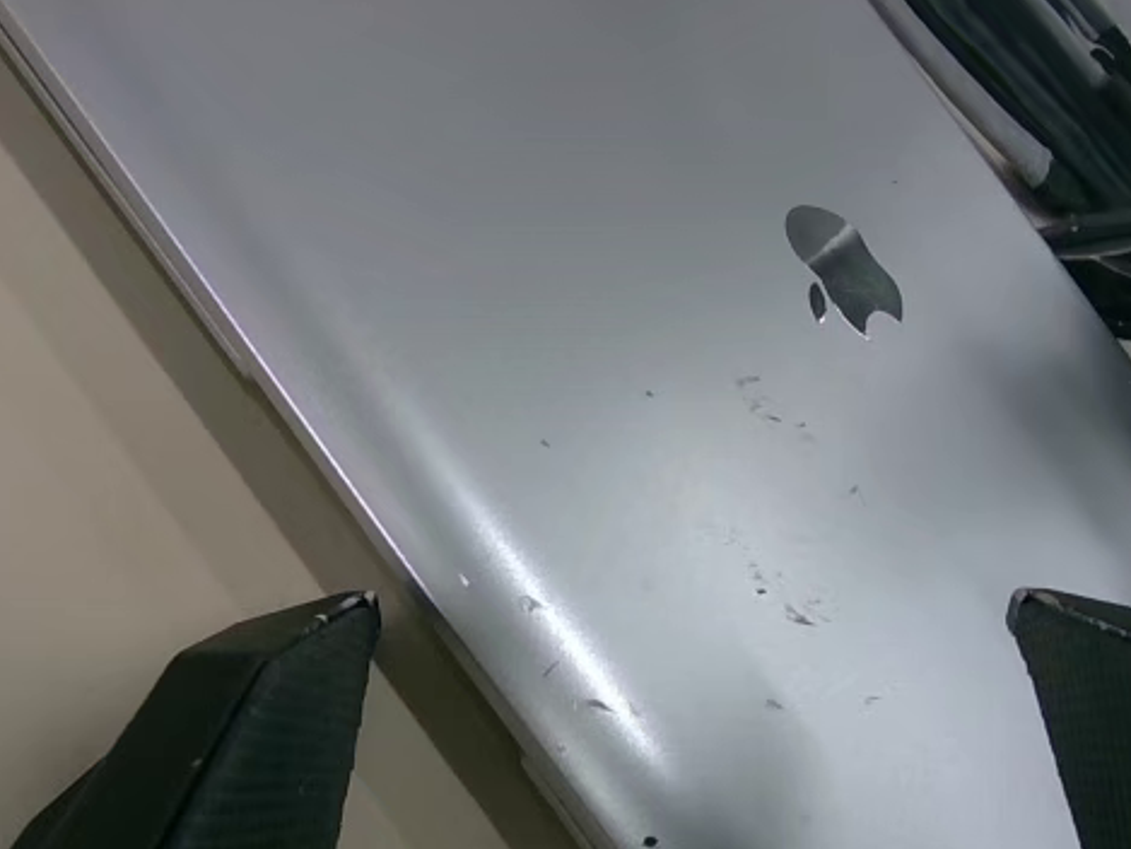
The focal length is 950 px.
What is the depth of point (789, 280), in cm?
14.7
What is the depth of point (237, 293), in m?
0.101
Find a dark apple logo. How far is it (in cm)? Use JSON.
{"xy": [823, 237], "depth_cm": 15.8}
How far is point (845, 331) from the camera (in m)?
0.150
